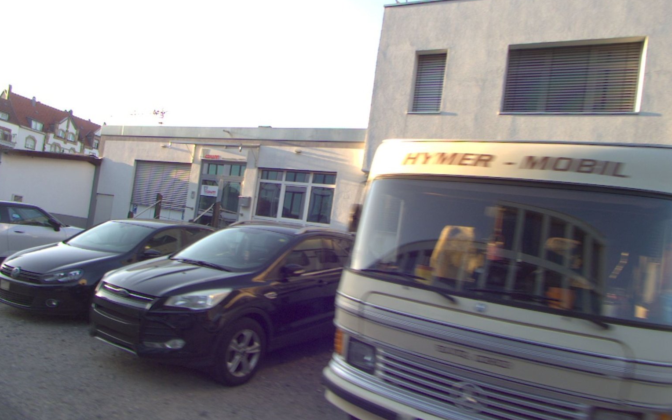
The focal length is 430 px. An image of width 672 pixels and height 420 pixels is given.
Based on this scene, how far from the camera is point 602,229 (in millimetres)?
4049

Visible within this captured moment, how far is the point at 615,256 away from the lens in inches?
157

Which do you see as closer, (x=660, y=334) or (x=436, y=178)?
(x=660, y=334)

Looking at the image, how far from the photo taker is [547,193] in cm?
294

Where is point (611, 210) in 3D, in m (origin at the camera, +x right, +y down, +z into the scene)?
(1.76, 0.01, 2.87)

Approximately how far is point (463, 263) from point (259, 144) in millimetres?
11406

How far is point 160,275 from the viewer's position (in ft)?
13.9

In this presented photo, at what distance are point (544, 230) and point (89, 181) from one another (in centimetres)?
1815

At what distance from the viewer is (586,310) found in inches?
110

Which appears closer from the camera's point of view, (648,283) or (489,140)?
(489,140)

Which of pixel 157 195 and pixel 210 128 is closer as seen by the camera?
pixel 157 195

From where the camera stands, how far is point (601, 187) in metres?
2.74

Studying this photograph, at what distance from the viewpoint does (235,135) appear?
600 inches

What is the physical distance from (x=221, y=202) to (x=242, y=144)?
2.47 m

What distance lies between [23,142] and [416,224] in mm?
92056

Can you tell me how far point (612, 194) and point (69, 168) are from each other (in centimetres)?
1873

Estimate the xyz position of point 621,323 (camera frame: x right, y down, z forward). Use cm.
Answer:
(154, 59, 238)

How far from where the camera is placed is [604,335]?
2400 mm

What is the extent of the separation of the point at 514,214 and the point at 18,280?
600 centimetres

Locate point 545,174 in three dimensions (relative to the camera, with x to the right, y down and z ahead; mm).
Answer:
(1339, -214, 2886)

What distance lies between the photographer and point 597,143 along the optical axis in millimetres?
2911

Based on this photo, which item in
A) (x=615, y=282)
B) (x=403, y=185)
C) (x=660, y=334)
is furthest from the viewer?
(x=615, y=282)

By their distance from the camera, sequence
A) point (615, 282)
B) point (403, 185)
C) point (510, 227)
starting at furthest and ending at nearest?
1. point (510, 227)
2. point (615, 282)
3. point (403, 185)
